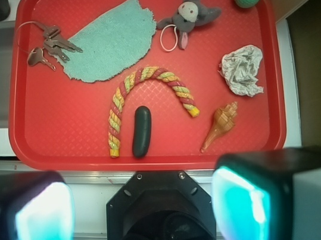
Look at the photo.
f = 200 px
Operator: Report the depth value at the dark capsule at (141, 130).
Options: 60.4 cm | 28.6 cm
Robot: 28.6 cm
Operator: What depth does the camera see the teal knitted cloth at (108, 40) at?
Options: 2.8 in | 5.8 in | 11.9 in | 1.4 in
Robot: 11.9 in
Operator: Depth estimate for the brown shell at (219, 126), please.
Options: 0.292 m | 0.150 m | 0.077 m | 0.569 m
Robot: 0.292 m
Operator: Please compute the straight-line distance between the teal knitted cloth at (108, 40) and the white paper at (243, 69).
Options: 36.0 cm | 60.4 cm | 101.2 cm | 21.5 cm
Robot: 21.5 cm
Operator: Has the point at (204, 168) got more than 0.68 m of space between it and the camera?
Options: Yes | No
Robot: No
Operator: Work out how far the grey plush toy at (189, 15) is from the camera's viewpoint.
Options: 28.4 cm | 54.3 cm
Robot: 28.4 cm
